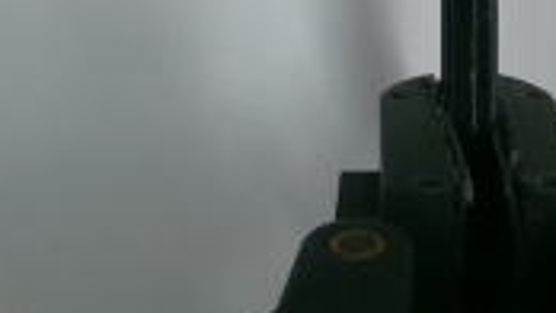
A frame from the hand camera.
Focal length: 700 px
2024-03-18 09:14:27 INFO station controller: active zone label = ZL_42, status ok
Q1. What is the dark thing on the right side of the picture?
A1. It looks like part of your own gripper.

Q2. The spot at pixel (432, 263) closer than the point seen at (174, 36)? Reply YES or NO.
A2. YES

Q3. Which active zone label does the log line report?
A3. ZL_42

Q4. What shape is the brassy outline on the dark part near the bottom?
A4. A round ring

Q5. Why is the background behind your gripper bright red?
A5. The background isn't red; it's a plain grey.

